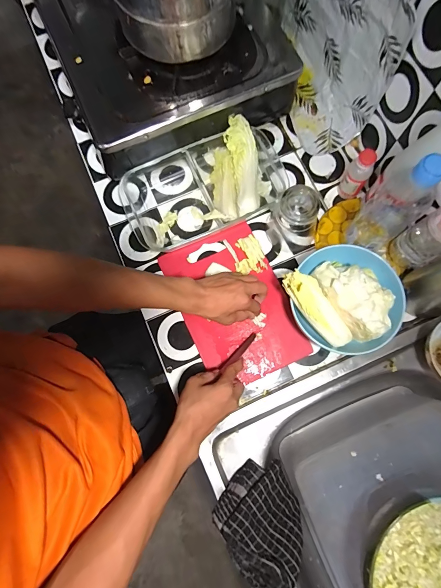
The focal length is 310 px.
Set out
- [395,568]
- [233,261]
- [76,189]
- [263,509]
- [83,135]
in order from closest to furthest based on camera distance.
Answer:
[395,568] → [263,509] → [233,261] → [83,135] → [76,189]

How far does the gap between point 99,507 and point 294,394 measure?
313 millimetres

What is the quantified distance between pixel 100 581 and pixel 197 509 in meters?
1.011

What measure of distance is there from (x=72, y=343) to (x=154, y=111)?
0.395 m

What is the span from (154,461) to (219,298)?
0.740 feet

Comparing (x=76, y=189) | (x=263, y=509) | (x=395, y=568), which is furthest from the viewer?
(x=76, y=189)

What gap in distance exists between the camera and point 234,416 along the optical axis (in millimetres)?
510

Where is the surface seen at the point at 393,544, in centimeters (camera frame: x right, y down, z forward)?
(21.5, 31.1, 37.6)

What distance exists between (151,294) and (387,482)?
1.456 feet

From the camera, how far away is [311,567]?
0.540m

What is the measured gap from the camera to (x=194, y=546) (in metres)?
1.128

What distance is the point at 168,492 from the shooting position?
365 mm

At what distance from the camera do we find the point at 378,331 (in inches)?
17.87

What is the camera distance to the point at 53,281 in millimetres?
334

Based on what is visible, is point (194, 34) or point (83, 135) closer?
point (194, 34)

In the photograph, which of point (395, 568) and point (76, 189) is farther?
point (76, 189)

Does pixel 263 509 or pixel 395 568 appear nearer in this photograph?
pixel 395 568

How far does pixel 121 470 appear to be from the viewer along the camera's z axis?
393 mm

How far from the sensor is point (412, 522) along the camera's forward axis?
378mm

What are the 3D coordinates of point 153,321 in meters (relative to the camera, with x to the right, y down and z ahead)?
(-0.118, 0.050, 0.561)

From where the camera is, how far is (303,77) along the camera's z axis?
649 millimetres

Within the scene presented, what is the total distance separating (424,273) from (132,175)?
1.738 ft

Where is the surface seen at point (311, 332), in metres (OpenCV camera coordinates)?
(0.146, 0.062, 0.492)
